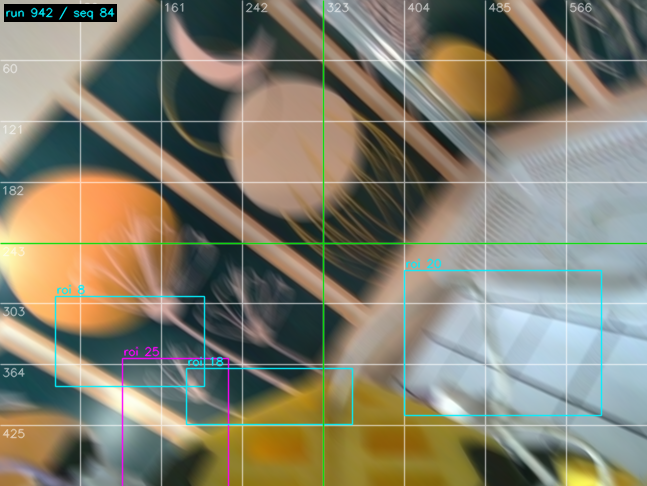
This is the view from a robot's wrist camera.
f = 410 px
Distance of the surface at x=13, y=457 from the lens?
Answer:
Roughly 63.5 centimetres
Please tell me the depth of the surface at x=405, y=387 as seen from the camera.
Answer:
Roughly 71.2 centimetres
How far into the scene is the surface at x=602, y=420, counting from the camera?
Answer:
Roughly 41.8 centimetres
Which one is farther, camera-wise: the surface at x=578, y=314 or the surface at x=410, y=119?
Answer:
The surface at x=410, y=119
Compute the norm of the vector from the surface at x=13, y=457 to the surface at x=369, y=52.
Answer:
Roughly 91.0 centimetres
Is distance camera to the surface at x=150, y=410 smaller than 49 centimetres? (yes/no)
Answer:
No
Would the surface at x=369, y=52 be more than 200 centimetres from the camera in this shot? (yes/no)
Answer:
No
